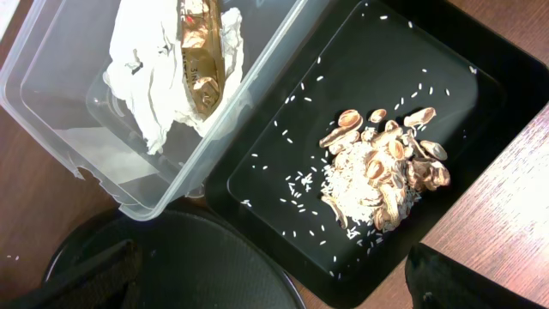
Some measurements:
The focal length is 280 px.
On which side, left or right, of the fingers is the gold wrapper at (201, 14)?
left
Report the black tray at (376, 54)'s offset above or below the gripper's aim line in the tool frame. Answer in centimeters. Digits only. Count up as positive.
4.7
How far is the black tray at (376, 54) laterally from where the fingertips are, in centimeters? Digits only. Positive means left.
-10.0
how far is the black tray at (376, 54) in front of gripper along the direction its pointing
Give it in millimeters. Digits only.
216
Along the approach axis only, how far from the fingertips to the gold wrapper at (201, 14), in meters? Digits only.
0.234
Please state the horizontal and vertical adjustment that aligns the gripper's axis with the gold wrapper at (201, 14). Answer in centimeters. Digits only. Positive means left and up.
(7.2, 8.3)
